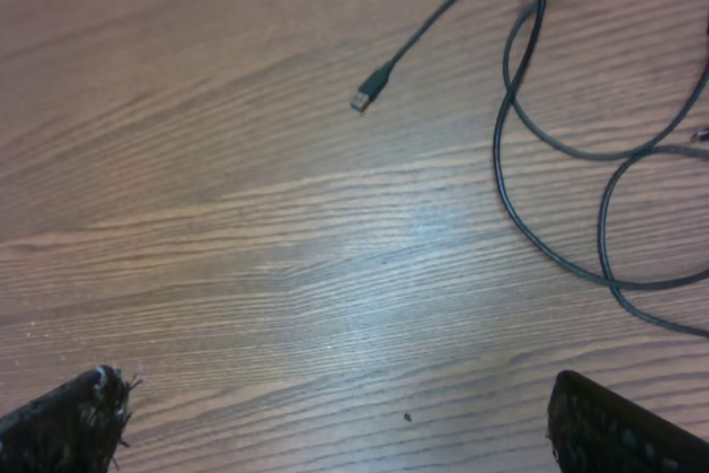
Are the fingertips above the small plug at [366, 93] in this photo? no
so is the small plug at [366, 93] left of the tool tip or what no
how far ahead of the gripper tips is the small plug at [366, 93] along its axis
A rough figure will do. 12 inches
